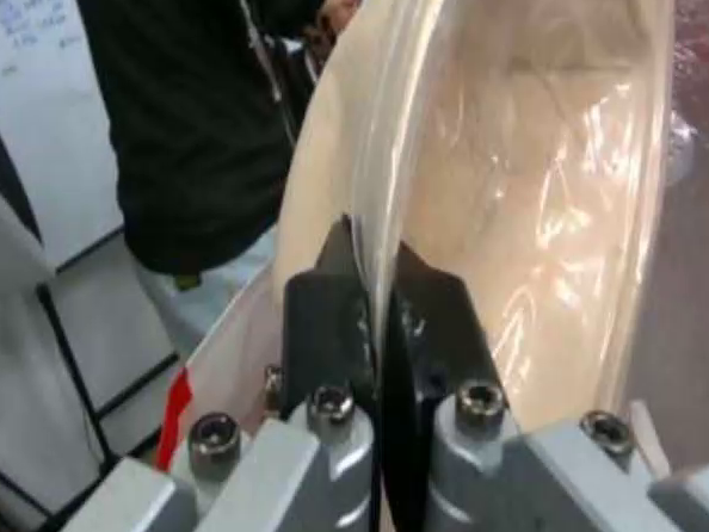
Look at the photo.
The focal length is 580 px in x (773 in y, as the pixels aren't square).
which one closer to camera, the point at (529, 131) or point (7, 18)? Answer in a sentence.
Comparing the point at (529, 131) with point (7, 18), the nearer to the camera is the point at (529, 131).
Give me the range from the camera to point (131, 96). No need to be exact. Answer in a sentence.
The distance between the camera and point (131, 96) comes out to 37 inches.
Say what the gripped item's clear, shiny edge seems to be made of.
It seems to be made of transparent plastic.
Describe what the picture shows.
A gripper with black fingertips pinches the edge of a clear, shiny plastic item with beige behind it, while a person in a dark top stands in the background near a whiteboard.
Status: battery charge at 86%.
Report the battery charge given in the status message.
The battery charge is 86%.
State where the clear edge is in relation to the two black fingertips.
Between the two black fingertips
